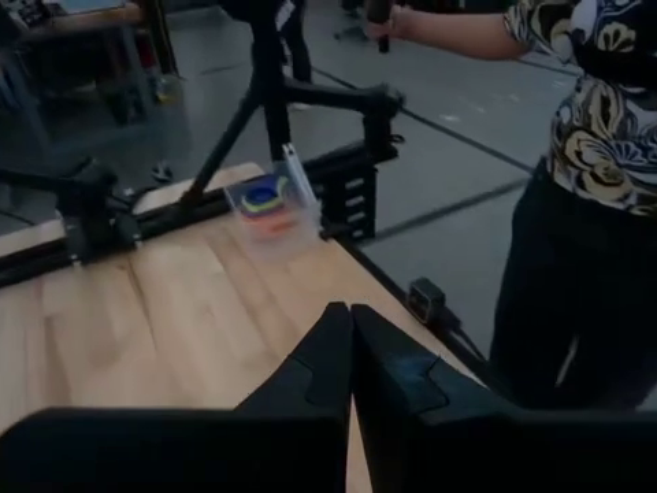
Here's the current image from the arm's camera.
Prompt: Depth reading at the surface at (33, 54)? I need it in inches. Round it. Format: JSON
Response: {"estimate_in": 115}

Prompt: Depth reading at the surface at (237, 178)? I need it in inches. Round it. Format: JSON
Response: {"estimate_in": 39}

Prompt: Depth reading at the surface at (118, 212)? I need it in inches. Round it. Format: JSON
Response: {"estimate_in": 32}

